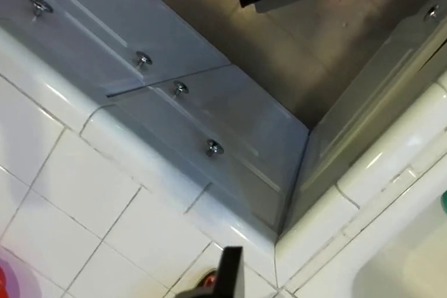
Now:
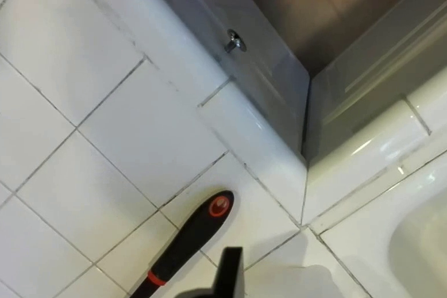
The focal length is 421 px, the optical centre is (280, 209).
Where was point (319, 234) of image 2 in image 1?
[293, 293]
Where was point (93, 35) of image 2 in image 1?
[104, 177]
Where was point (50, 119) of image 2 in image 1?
[83, 236]
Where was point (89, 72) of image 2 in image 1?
[105, 201]
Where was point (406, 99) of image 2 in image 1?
[336, 185]
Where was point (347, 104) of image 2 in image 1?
[315, 175]
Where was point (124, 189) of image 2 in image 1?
[143, 278]
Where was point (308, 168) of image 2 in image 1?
[276, 244]
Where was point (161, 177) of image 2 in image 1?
[167, 266]
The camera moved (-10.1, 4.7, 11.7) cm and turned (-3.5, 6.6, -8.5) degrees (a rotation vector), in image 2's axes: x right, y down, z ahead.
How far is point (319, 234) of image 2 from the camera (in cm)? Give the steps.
Same point in image 1: (293, 293)
Lens distortion: small
Without the rotation = (293, 293) rotated by (3.5, -6.6, 8.5) degrees = (234, 264)
Disparity in x = 234 - 319 = -85 px
Pixels from centre = 234 - 280 = -46 px
Depth = (focal length * move right - pixels from centre * move ahead) / disparity = (421 * (-10.1) - (-46) * 11.7) / (-85) = (-4252.1 - (-538.2)) / (-85) = -3713.9 / (-85) = 43.7 cm
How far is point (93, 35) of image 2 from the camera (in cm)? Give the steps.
Same point in image 1: (104, 177)
Lens distortion: small
Without the rotation = (104, 177) rotated by (3.5, -6.6, 8.5) degrees = (51, 117)
Disparity in y = 117 - 35 = 82 px
Pixels from centre = 117 - 209 = -92 px
Depth = (focal length * move down - pixels from centre * move ahead) / disparity = (421 * 4.7 - (-92) * 11.7) / 82 = (1978.7 - (-1076.4)) / 82 = 3055.1 / 82 = 37.3 cm
